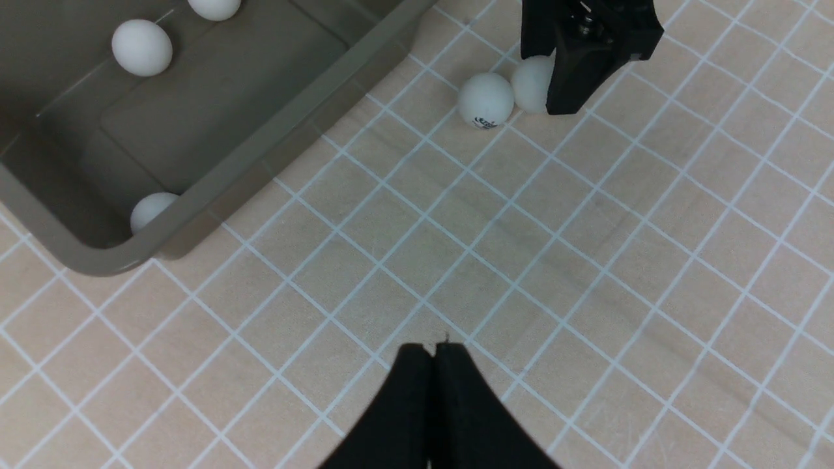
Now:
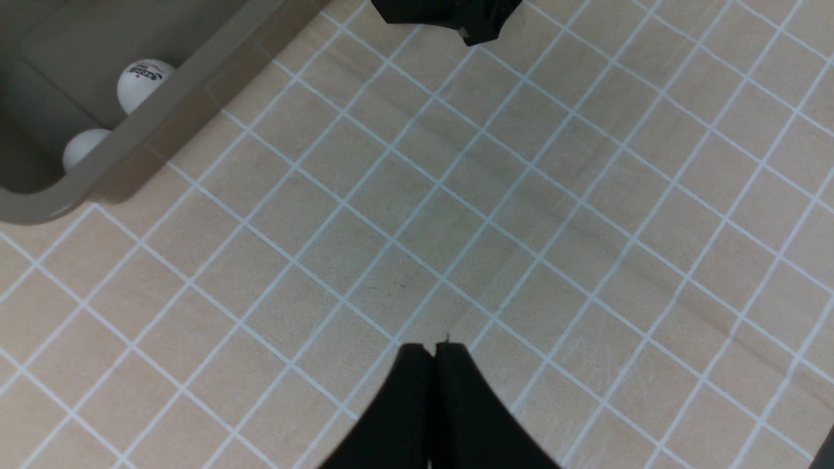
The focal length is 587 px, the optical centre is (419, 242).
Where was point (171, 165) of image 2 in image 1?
[225, 226]
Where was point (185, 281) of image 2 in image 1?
[230, 333]
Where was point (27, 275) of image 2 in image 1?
[87, 323]
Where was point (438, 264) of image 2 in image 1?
[466, 325]
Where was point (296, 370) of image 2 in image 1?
[327, 423]
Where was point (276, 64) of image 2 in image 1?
[325, 139]
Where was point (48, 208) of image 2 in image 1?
[119, 261]
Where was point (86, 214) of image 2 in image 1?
[145, 269]
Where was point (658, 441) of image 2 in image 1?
out of view
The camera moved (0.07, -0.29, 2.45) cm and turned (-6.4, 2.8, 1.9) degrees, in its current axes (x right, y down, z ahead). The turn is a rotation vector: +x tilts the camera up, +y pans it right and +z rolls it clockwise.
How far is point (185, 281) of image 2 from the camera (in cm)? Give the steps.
In image 1: (230, 333)
Lens distortion: small
Corrected for the turn = (230, 333) rotated by (6.4, -2.8, -1.9) degrees = (202, 274)
Shift in x = 202 - 185 = 17 px
Pixels from centre = 202 - 419 = -217 px
Depth = (focal length * move right - pixels from centre * move ahead) / shift = (587 * 0.07 - (-217) * 2.45) / 17 = (41.09 - (-531.65)) / 17 = 572.74 / 17 = 33.7 cm
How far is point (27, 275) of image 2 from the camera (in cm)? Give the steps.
In image 1: (87, 323)
Lens distortion: small
Corrected for the turn = (87, 323) rotated by (6.4, -2.8, -1.9) degrees = (54, 270)
Shift in x = 54 - 27 = 27 px
Pixels from centre = 54 - 419 = -365 px
Depth = (focal length * move right - pixels from centre * move ahead) / shift = (587 * 0.07 - (-365) * 2.45) / 27 = (41.09 - (-894.25)) / 27 = 935.34 / 27 = 34.6 cm
